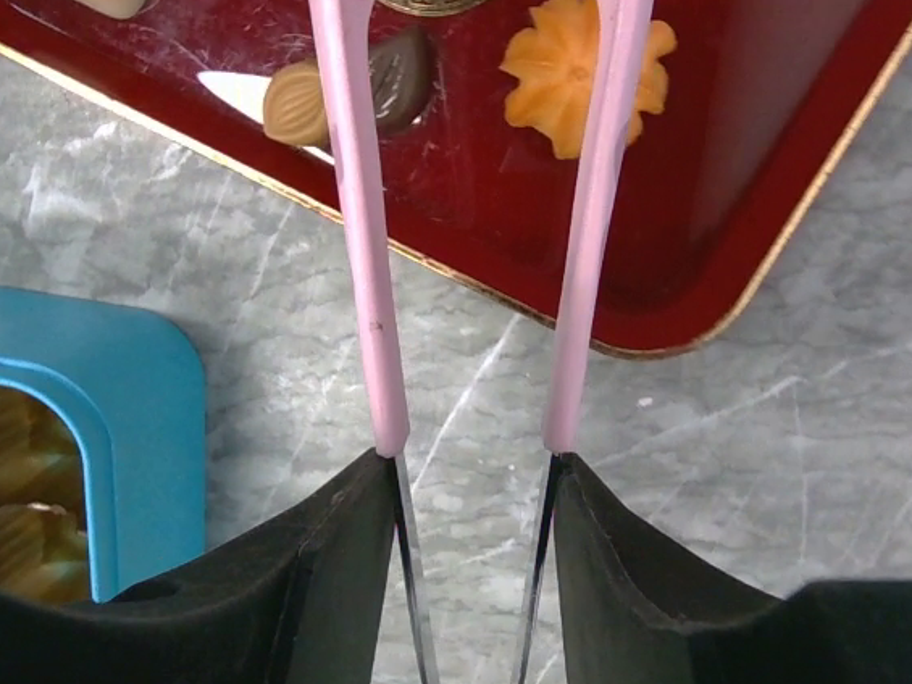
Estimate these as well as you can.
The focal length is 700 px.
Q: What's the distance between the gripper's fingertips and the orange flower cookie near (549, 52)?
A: 4.3 inches.
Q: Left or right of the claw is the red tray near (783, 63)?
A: Right.
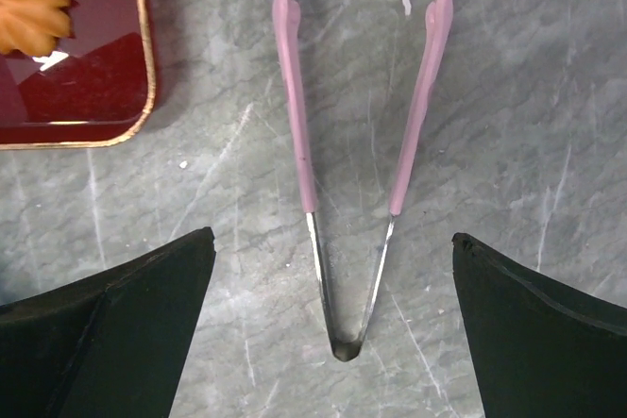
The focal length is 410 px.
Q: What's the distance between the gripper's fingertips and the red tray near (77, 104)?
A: 5.7 inches.
